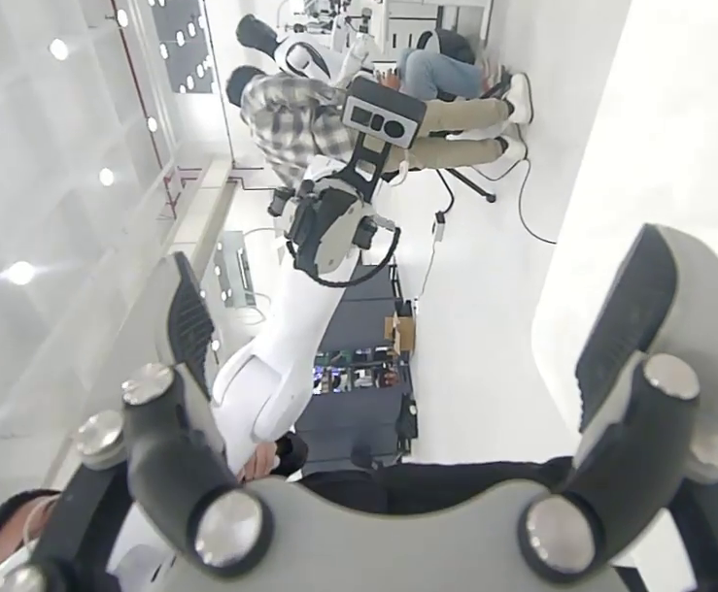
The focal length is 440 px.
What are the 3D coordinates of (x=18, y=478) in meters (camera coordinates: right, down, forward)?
(-3.216, 1.661, 4.863)

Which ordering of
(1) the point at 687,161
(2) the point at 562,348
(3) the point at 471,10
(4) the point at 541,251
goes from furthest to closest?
1. (3) the point at 471,10
2. (4) the point at 541,251
3. (2) the point at 562,348
4. (1) the point at 687,161

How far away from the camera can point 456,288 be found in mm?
3400

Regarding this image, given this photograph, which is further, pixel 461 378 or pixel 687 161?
pixel 461 378

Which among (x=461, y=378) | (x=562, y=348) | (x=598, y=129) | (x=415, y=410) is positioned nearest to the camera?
(x=598, y=129)

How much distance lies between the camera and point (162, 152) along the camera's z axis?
6471 mm

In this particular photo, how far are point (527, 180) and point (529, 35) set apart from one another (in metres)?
0.671

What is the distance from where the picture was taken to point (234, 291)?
262.25 inches

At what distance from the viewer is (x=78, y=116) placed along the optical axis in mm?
4976

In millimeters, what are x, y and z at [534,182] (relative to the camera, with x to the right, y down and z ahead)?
(826, -536, 1890)

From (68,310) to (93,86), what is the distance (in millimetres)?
2596

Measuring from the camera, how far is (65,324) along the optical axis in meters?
5.100

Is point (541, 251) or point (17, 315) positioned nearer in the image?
point (541, 251)

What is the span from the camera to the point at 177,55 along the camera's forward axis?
616.2cm

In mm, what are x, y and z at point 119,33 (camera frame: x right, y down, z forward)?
(-3149, -3504, 5507)

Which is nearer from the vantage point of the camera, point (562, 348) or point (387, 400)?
point (562, 348)

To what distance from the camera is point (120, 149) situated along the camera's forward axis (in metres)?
5.621

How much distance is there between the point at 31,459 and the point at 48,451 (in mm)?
167

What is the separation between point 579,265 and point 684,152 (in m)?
0.177

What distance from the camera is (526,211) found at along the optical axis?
2019 millimetres

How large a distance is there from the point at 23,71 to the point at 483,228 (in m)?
4.819

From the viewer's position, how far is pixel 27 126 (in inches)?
175.13

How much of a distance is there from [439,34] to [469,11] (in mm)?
241
